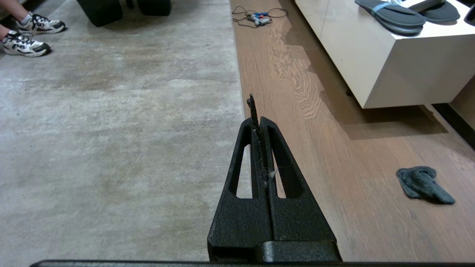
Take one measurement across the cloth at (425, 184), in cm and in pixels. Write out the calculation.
Real size ≈ 11.4 cm
Endpoints: (423, 199), (429, 167)
Apparent size = √((429 - 423)² + (199 - 167)²) = 33 px
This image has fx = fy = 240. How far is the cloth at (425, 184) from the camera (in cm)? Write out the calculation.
Depth = focal length × real size / apparent size = 240 × 11.4 / 33 = 82.9 cm
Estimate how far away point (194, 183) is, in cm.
85.7
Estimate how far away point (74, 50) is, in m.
1.489
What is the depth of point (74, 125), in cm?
106.0
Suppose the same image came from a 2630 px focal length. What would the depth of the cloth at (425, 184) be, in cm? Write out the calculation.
Depth = focal length × real size / apparent size = 2630 × 11.4 / 33 = 908.5 cm
